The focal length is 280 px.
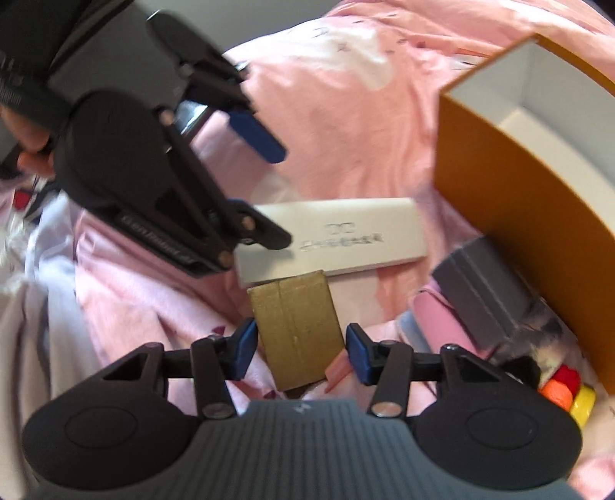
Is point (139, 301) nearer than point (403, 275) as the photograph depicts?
Yes

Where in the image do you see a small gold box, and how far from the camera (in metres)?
[295, 330], 0.139 metres

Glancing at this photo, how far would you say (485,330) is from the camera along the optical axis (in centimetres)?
16.7

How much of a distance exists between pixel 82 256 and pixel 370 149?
1.017ft

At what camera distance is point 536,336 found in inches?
6.98

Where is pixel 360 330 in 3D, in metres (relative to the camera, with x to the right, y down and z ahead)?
(0.026, 0.031, 0.124)

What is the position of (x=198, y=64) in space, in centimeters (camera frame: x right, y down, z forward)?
(-6.1, -11.4, 13.3)

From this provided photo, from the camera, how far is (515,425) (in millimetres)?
42

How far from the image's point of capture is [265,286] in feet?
0.48

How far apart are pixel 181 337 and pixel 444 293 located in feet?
0.63

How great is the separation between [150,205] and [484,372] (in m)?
0.12

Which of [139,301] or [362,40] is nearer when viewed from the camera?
[139,301]

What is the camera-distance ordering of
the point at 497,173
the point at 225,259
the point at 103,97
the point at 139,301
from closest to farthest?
the point at 103,97
the point at 225,259
the point at 497,173
the point at 139,301

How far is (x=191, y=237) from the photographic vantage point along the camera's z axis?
0.11 m

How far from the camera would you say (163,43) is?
10.8 centimetres

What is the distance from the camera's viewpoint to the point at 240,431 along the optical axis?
0.05 meters

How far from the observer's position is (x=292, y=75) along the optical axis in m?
0.25

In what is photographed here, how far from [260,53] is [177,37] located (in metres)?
0.20
